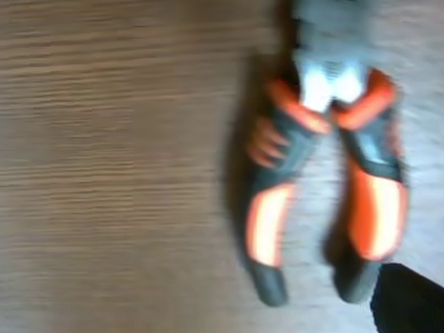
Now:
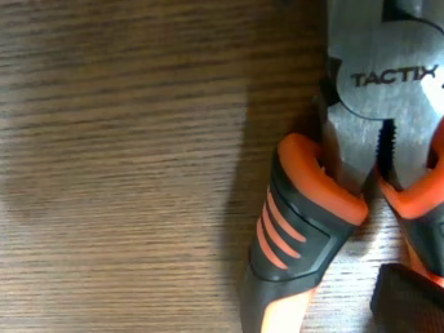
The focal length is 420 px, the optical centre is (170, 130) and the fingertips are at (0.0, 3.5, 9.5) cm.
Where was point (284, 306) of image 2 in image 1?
[269, 199]
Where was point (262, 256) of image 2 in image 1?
[255, 164]
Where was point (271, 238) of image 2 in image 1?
[262, 149]
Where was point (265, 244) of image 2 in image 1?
[257, 155]
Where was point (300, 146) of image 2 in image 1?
[279, 83]
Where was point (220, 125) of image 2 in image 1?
[228, 73]
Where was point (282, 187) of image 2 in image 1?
[270, 109]
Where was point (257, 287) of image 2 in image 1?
[250, 187]
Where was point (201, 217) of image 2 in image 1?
[211, 145]
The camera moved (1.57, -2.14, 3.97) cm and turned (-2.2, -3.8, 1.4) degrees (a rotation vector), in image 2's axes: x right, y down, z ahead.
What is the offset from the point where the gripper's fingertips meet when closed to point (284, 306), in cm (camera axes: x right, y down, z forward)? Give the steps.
Match in image 1: (269, 199)
Lens distortion: small
Corrected for the turn = (269, 199) rotated by (2.2, 3.8, -1.4) degrees = (300, 181)
Parallax in y = 181 - 306 = -125 px
Pixels from centre = 181 - 130 = 51 px
Depth = (focal length × move down - pixels from centre × move ahead) / parallax = (420 × (-2.14) - 51 × 3.97) / (-125) = (-898.8 - 202.47) / (-125) = -1101.27 / (-125) = 8.8 cm
Right of the camera = (x - centre x) × depth / focal length = (284 - 170) × 8.8 / 420 = 2.4 cm
Down from the camera = (y - centre y) × depth / focal length = (306 - 130) × 8.8 / 420 = 3.7 cm
From the fingertips = (right, down, depth) - fingertips = (2.4, 3.7, 8.8) - (0.0, 3.5, 9.5) = (2.4, 0.2, -0.7) cm
Is that point where the fingertips would close? maybe
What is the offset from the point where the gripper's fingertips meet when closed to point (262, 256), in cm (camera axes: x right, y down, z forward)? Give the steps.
Match in image 1: (255, 164)
Lens distortion: small
Corrected for the turn = (255, 164) rotated by (2.2, 3.8, -1.4) degrees = (285, 146)
Parallax in y = 146 - 256 = -110 px
Pixels from centre = 146 - 130 = 16 px
Depth = (focal length × move down - pixels from centre × move ahead) / parallax = (420 × (-2.14) - 16 × 3.97) / (-110) = (-898.8 - 63.52) / (-110) = -962.32 / (-110) = 8.7 cm
Right of the camera = (x - centre x) × depth / focal length = (262 - 170) × 8.7 / 420 = 1.9 cm
Down from the camera = (y - centre y) × depth / focal length = (256 - 130) × 8.7 / 420 = 2.6 cm
From the fingertips = (right, down, depth) - fingertips = (1.9, 2.6, 8.7) - (0.0, 3.5, 9.5) = (1.9, -0.9, -0.8) cm
Is that point where the fingertips would close? maybe
